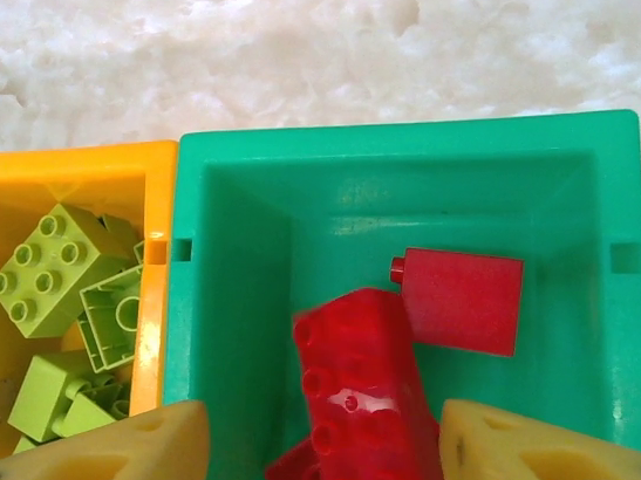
Question: If you measured straight from the orange-yellow bin near <63, 163> to the long red brick near <362, 420> with a ruler, what would you get?
(1) 501 mm
(2) 198 mm
(3) 315 mm
(4) 124 mm
Answer: 4

Question: How far is the point at <359, 463> to the green bin near <403, 139>?
(1) 31 mm
(2) 53 mm
(3) 90 mm
Answer: 3

Question: At what distance from the camera does the point at <577, 208> appear?
(1) 64 mm
(2) 122 mm
Answer: 2

Question: Compare the depth of the point at <359, 463> and the point at <45, 223>; which is closer to the camera?
(1) the point at <45, 223>
(2) the point at <359, 463>
Answer: 2

